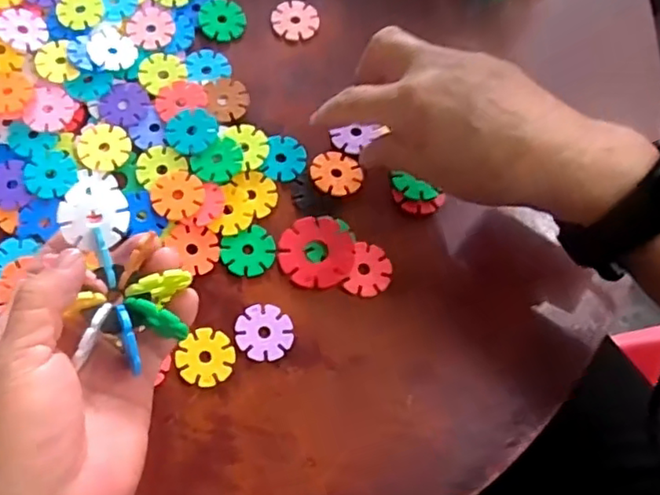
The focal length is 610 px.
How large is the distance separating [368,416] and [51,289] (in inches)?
7.28

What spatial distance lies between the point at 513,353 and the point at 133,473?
0.22m

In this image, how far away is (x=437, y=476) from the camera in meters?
0.33

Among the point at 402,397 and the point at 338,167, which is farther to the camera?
the point at 338,167

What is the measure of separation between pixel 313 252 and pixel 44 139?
7.06 inches

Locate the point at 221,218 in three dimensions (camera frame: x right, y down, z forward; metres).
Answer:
(-0.064, -0.017, 0.356)

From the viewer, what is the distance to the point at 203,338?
1.089ft

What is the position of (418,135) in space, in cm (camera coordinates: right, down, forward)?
(4.1, -5.4, 31.1)

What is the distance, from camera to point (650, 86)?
0.45m

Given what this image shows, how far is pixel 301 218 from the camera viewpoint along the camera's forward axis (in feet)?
1.20

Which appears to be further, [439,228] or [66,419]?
[439,228]

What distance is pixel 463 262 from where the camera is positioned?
0.38 meters

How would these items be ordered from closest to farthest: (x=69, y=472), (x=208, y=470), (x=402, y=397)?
(x=69, y=472) < (x=208, y=470) < (x=402, y=397)

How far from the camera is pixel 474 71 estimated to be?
12.10 inches

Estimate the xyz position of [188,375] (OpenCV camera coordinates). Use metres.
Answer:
(-0.077, 0.070, 0.323)

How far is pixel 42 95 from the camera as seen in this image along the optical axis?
0.36 meters

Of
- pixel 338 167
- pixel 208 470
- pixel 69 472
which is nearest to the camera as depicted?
pixel 69 472

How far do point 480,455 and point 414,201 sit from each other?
148 millimetres

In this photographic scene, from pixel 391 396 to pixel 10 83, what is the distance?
0.30 metres

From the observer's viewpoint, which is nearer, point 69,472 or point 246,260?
point 69,472

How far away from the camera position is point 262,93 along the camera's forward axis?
40.0 cm

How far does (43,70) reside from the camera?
14.46 inches

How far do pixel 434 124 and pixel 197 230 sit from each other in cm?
14.3
